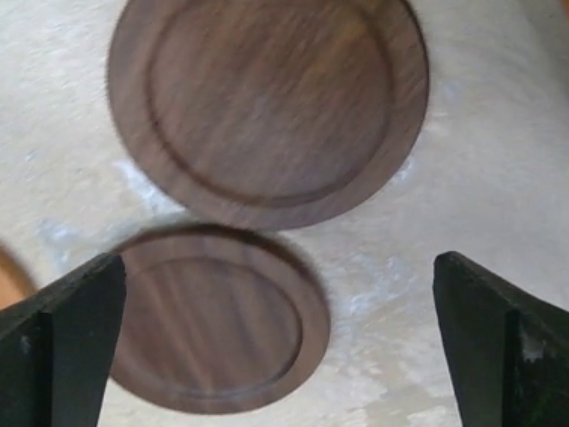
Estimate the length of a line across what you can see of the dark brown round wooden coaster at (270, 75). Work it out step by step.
Physical span ≈ 8.7 cm
Opposite edges: (109, 76), (428, 76)
Span in pixels = 428 - 109 = 319 px
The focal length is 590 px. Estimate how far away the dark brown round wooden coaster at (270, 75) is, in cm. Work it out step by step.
Depth = focal length * physical span / span in pixels = 590 * 8.7 / 319 = 16.1 cm
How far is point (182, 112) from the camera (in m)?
0.168
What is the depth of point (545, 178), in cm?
18.7
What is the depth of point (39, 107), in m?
0.173
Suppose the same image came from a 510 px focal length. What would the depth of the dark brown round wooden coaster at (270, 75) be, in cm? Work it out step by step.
Depth = focal length * physical span / span in pixels = 510 * 8.7 / 319 = 13.9 cm
